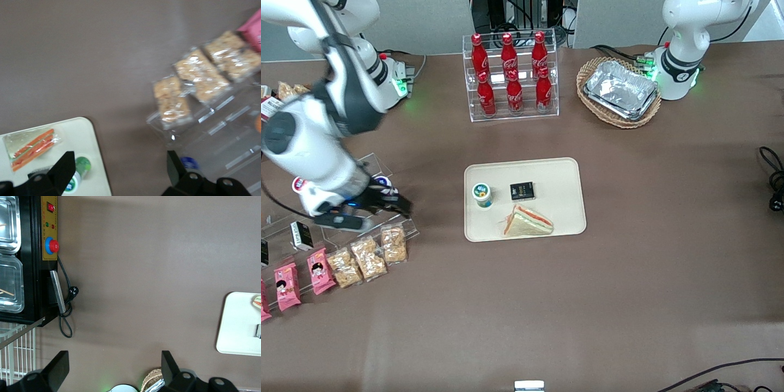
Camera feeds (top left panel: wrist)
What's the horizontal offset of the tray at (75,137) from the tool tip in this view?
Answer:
15.1 cm left, more or less.
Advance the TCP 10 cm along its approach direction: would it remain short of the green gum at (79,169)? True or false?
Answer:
True.
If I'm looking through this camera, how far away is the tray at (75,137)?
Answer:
I'd say 44.2 cm.
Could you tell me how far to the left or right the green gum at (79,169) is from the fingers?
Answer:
Approximately 12.5 cm left.
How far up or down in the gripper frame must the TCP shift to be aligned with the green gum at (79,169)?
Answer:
Shift 15.6 cm down to line up.
